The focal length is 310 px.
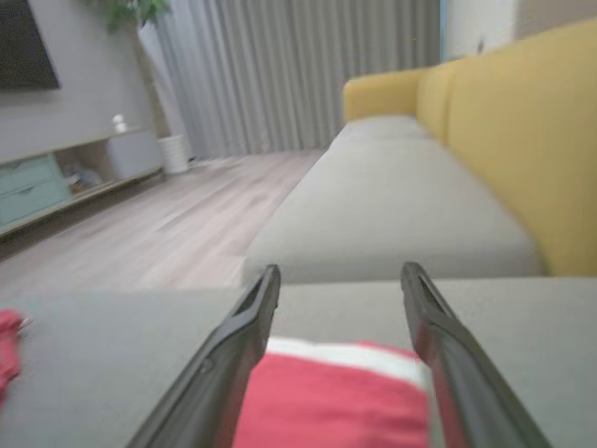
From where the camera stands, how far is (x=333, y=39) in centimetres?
317.0

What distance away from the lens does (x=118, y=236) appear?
6.121 feet

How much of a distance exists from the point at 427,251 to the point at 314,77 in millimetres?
3255

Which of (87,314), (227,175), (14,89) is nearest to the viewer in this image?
(87,314)

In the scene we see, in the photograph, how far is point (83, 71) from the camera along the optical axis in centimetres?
273.5

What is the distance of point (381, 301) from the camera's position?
0.342 m

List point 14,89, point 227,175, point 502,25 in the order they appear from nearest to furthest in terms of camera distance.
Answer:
point 502,25
point 14,89
point 227,175

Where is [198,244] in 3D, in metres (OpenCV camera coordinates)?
(-0.477, 0.104, 1.551)

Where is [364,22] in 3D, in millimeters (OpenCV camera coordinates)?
(648, -1953, 3044)

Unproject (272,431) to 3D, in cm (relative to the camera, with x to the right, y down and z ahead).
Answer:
(-1.7, 13.1, 18.6)

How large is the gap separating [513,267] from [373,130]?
145.0cm

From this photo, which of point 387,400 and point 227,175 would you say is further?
point 227,175

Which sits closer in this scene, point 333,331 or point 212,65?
point 333,331

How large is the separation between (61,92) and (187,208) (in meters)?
1.418

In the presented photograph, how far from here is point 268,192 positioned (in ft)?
7.295

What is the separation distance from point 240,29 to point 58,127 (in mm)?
1943

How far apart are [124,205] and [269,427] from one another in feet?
8.678

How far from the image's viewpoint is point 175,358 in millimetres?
307

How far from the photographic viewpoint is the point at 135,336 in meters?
0.358

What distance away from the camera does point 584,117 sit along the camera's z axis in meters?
0.399

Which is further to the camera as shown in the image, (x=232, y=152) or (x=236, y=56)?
(x=232, y=152)

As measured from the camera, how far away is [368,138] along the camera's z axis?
1.576 metres

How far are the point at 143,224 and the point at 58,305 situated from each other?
1625 mm
